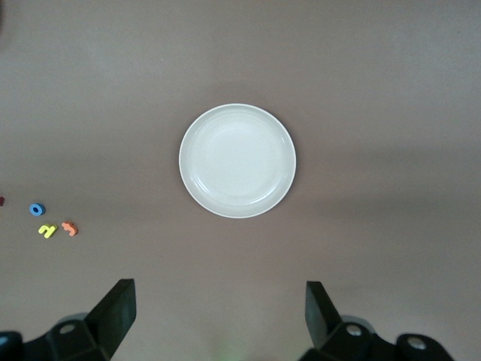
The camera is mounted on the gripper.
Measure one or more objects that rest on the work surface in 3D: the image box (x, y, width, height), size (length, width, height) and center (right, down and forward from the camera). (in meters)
- white plate: [179, 104, 117, 114], [0.194, 0.194, 0.019], [-0.006, -0.031, 0.507] m

